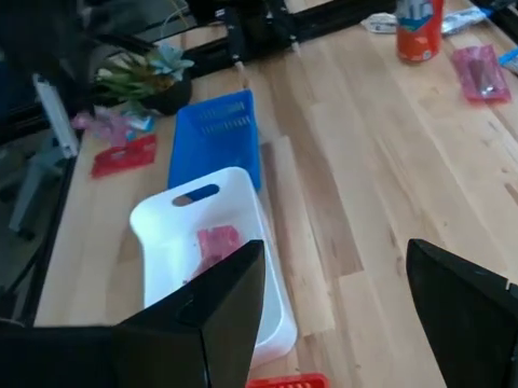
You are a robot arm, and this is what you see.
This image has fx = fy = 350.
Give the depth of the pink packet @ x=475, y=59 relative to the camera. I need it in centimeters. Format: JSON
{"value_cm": 50.4}
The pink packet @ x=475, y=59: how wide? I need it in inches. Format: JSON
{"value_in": 2.2}
